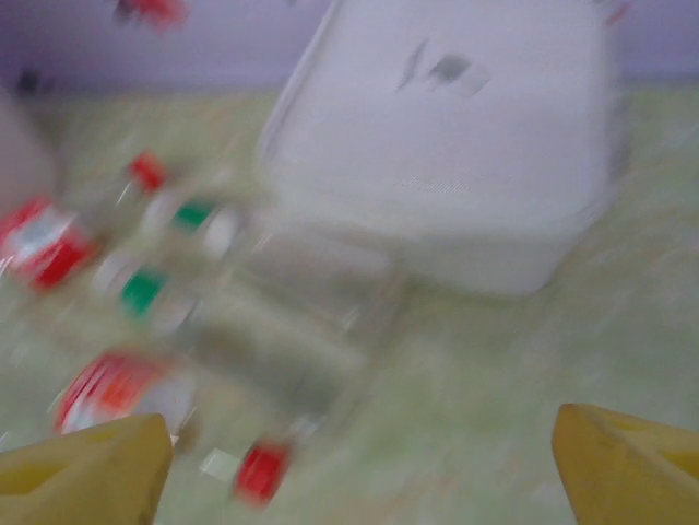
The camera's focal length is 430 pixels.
Sorting detections by x ascending, would the white box at (459, 131) come before or after an object sitting exactly at the image centre?
Answer: After
Is the gripper's right side, from the camera's view, the side facing the red cap at (259, 469)?
Answer: No
